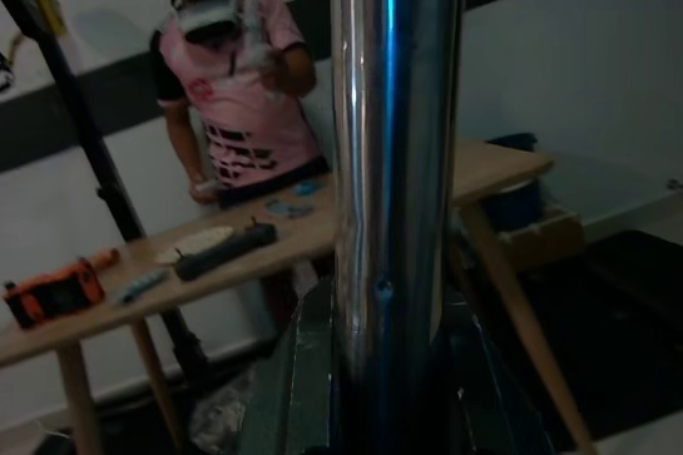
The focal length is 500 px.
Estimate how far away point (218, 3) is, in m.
1.213
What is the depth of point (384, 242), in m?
0.067
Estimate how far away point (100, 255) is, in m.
1.136
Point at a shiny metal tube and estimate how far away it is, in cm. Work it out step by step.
Position in the image: (389, 192)
Endpoints: (337, 227), (444, 231)
Size in the image = sqrt((444 - 337)**2 + (231 - 227)**2) = 107 px
Real size ~ 1.5 cm
Depth = focal length * real size / size in the image = 500 * 1.5 / 107 = 7.0 cm
